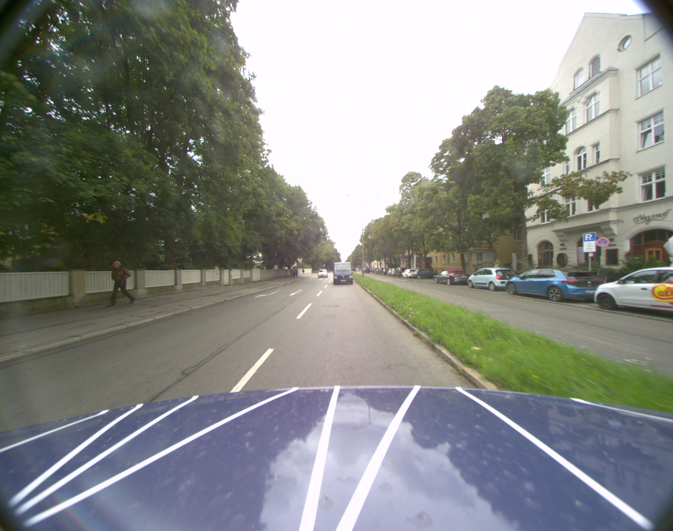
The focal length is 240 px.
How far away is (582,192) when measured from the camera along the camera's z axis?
13.8 metres

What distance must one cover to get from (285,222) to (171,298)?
50.6ft

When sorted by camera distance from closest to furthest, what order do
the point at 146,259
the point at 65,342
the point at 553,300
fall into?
the point at 65,342 < the point at 553,300 < the point at 146,259

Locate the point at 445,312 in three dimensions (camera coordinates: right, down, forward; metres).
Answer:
(2.97, 1.23, 6.54)

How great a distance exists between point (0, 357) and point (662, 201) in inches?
1137

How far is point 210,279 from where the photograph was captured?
1880cm

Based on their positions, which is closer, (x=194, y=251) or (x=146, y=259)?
(x=146, y=259)

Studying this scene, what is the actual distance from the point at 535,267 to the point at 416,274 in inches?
500

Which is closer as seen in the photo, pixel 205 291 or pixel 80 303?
pixel 80 303

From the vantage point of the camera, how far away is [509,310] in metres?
9.07

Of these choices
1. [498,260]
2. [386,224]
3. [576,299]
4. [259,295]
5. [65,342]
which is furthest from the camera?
[386,224]

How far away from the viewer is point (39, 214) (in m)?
8.27

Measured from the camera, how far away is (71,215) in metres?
9.39

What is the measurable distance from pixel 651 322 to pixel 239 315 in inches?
536

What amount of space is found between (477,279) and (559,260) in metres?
10.4

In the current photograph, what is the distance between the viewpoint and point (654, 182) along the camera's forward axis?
14970 millimetres

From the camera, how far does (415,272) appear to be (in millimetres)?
33056

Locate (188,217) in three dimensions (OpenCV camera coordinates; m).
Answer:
(-6.25, -2.10, 9.87)

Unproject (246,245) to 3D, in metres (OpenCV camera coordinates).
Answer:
(-9.33, -2.36, 24.24)

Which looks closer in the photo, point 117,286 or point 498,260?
point 117,286

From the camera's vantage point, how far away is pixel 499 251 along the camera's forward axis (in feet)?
116

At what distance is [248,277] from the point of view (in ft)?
87.2

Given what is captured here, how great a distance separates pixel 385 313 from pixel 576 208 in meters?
21.7
